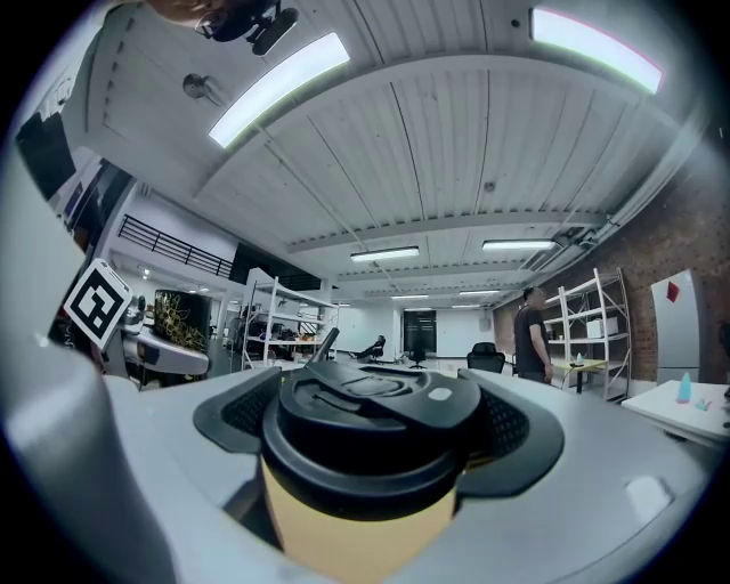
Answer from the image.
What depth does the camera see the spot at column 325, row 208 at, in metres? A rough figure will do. 2.09 metres
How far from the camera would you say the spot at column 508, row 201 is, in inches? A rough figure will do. 65 inches
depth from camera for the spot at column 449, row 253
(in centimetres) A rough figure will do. 312 centimetres
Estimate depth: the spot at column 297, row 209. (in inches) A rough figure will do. 84 inches
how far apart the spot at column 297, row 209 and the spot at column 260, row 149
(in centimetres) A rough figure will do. 96 centimetres
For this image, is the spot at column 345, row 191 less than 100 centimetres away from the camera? No
